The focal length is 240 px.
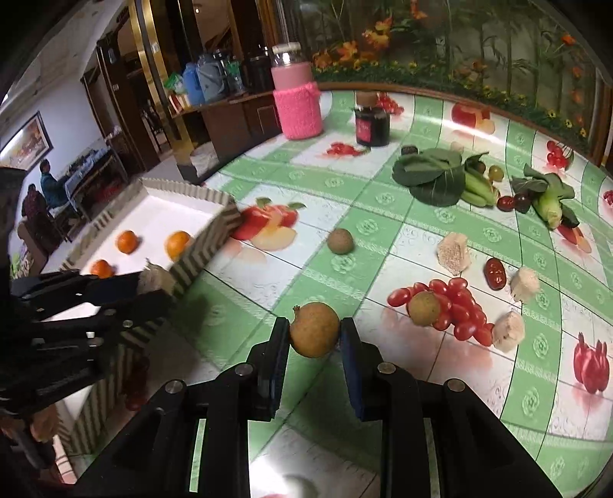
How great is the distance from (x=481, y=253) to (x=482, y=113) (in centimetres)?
32.4

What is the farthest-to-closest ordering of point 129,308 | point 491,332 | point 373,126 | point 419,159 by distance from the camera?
point 373,126, point 419,159, point 491,332, point 129,308

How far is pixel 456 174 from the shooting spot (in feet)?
0.69

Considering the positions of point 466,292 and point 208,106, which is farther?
point 208,106

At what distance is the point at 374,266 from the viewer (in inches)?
7.54

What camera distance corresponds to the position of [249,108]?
3.697ft

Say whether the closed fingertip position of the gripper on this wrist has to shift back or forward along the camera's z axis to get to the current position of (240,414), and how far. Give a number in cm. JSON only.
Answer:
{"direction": "back", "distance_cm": 7.3}

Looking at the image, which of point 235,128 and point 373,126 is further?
point 235,128

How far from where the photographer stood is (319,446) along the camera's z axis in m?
0.11

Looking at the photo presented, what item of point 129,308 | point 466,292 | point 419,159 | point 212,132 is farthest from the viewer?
point 212,132

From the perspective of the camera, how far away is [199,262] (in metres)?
0.21

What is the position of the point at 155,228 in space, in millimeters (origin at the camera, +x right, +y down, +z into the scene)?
(-208, -47, 260)

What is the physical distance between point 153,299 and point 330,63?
1328 millimetres

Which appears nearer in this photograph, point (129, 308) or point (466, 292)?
point (129, 308)

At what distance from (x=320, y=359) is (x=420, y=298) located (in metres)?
0.08

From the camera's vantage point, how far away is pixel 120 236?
22.5 cm

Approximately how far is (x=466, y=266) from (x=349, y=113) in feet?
1.42

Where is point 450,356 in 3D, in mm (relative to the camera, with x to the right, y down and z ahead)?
(95, 64, 134)

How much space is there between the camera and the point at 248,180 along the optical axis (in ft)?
1.03

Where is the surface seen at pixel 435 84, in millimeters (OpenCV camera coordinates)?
(572, -840, 753)

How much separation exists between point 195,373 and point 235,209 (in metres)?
0.17

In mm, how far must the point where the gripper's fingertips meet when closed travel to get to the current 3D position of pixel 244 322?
71

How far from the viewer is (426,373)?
0.428 feet

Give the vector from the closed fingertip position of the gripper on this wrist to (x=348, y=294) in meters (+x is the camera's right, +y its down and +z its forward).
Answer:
(0.026, -0.013, 0.049)

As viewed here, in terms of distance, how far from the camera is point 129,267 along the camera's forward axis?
22.4cm

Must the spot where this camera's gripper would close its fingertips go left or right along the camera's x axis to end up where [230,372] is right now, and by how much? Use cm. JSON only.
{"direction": "left", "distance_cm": 3.0}

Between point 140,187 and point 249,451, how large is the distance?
38.7 cm
